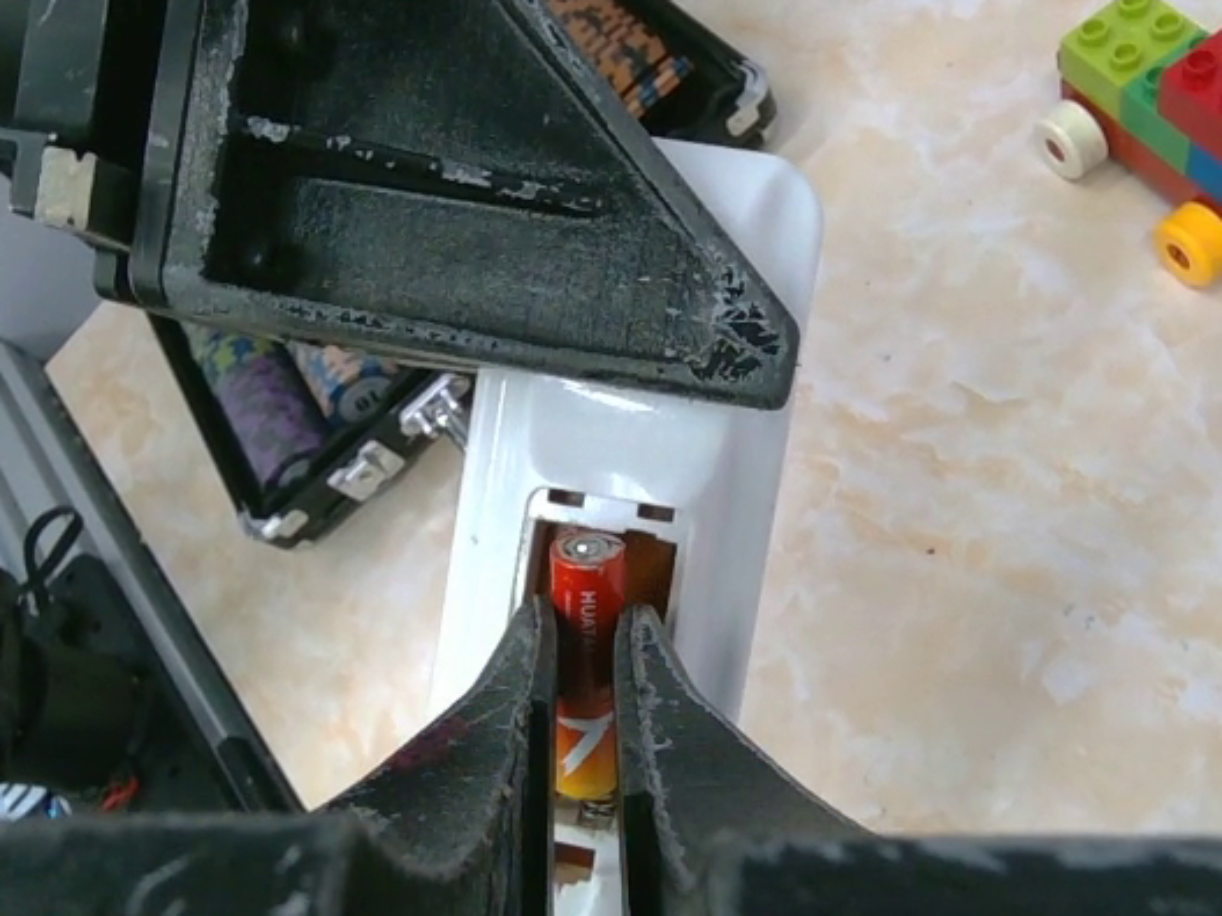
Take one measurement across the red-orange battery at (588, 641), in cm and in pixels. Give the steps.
Real size ~ 3.9 cm
Edge pixels: (588, 532), (588, 798)
Apparent size = 798 - 532 = 266 px
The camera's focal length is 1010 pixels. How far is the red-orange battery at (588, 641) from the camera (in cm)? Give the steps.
Distance from the camera = focal length * real size / apparent size = 1010 * 3.9 / 266 = 14.8 cm
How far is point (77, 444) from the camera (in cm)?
57.8
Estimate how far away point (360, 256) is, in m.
0.135
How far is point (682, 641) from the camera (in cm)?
14.8
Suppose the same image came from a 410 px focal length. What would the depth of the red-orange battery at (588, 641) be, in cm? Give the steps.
Distance from the camera = focal length * real size / apparent size = 410 * 3.9 / 266 = 6.0 cm
